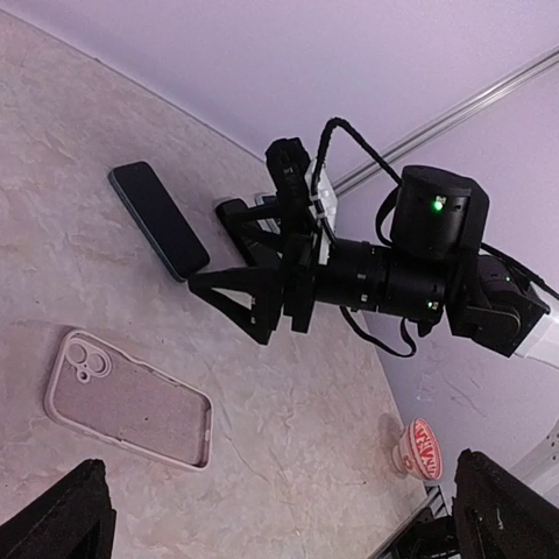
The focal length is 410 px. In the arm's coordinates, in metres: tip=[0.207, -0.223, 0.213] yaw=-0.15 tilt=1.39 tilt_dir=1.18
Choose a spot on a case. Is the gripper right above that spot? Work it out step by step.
Case: at (106, 395)
Where the gripper would land: (14, 523)
Offset right in the picture ≈ 0.042 m
Offset up in the picture ≈ 0.118 m
Picture right, in the arm's axes = (cos(yaw), sin(yaw)) = (cos(-0.15), sin(-0.15)) = (0.989, -0.149)
Picture up, in the arm's axes = (-sin(yaw), cos(yaw)) = (0.149, 0.989)
Move = offset right · picture right + offset up · picture up = 0.042 · (0.989, -0.149) + 0.118 · (0.149, 0.989) = (0.059, 0.110) m
Target = tip + move = (0.207, -0.223) + (0.059, 0.110) = (0.266, -0.113) m
Length of the move = √(0.059² + 0.110²) = 0.125 m
Lined up (within 0.02 m)? 0.125 ≥ 0.02, so no
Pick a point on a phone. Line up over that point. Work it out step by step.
Phone: at (134, 181)
Where the gripper would land: (14, 523)
Offset right in the picture ≈ -0.012 m, ignoring height (the point only appears right of the landing spot because of the viewpoint)
Offset up in the picture ≈ 0.353 m
Picture right, in the arm's axes = (cos(yaw), sin(yaw)) = (cos(-0.15), sin(-0.15)) = (0.989, -0.149)
Picture up, in the arm's axes = (-sin(yaw), cos(yaw)) = (0.149, 0.989)
Move = offset right · picture right + offset up · picture up = -0.012 · (0.989, -0.149) + 0.353 · (0.149, 0.989) = (0.041, 0.351) m
Target = tip + move = (0.207, -0.223) + (0.041, 0.351) = (0.248, 0.128) m
Length of the move = √(0.041² + 0.351²) = 0.353 m
Lined up already (within 0.02 m)? 0.353 ≥ 0.02, so no
